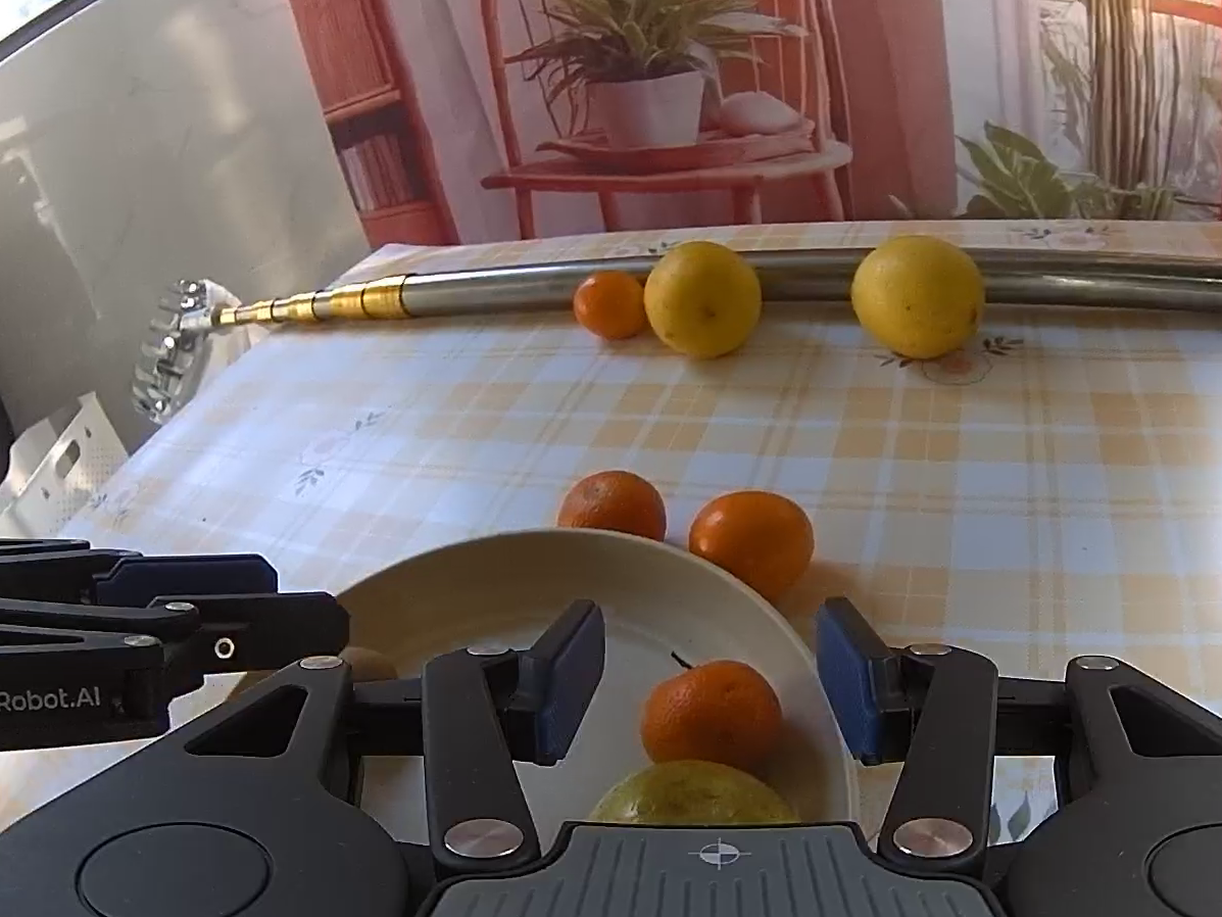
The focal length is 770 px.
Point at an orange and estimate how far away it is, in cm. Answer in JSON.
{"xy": [714, 711], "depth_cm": 17.2}
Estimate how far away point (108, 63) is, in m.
0.880
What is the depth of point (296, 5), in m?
0.819
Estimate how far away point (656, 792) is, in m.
0.138
